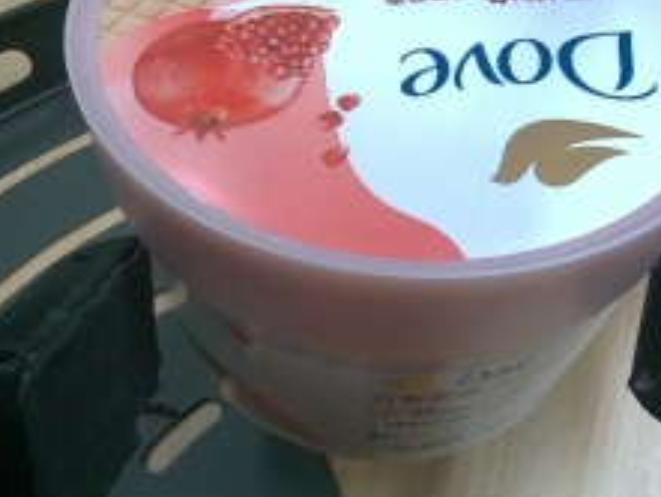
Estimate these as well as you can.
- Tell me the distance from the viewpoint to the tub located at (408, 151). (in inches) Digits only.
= 2.8
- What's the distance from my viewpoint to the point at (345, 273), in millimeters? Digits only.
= 64
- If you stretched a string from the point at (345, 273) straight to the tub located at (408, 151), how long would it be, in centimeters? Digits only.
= 1.7
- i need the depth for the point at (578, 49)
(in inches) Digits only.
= 3.1
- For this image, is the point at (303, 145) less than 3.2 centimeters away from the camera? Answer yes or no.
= no
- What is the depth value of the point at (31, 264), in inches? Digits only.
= 8.5
